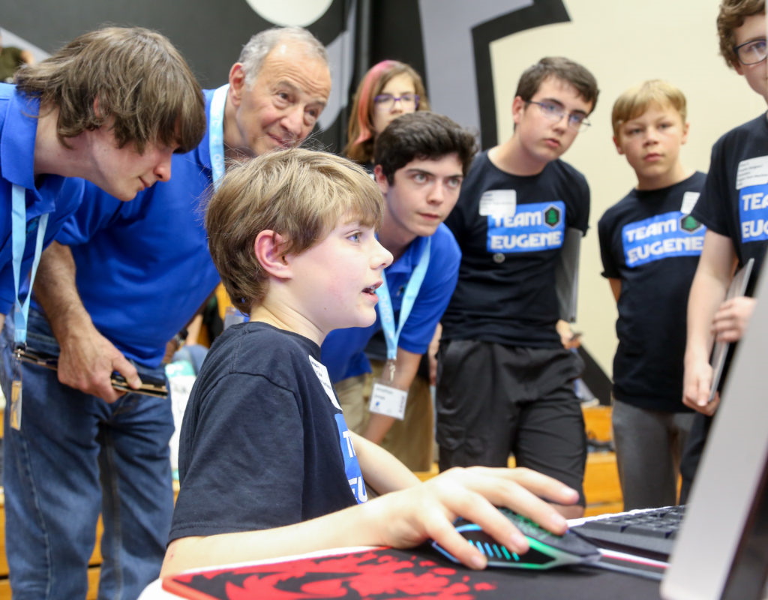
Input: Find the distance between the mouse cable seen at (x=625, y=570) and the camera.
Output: 102.4 cm.
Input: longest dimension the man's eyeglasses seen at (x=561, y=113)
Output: 14.9 cm.
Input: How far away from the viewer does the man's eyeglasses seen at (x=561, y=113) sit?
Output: 261.3 cm.
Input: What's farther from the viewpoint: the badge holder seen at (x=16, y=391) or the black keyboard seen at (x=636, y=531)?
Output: The badge holder.
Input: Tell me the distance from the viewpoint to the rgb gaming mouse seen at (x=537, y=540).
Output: 101.4 cm.
